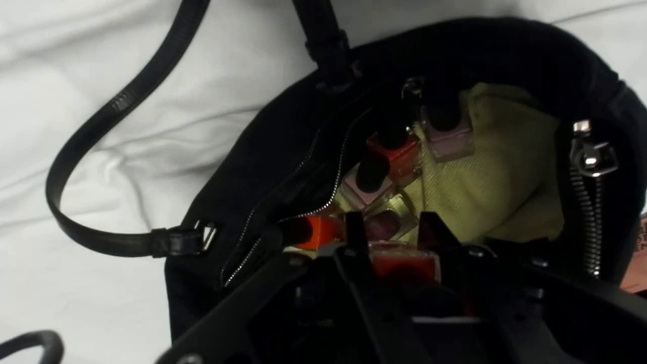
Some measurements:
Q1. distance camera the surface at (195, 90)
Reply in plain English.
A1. The surface at (195, 90) has a depth from the camera of 268 mm.

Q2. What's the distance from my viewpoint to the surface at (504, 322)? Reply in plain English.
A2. The distance between the lens and the surface at (504, 322) is 87 mm.

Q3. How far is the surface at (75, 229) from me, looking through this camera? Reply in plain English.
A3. The camera's distance to the surface at (75, 229) comes out to 201 mm.

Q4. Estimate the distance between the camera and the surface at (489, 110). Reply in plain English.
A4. The distance from the camera to the surface at (489, 110) is 230 mm.

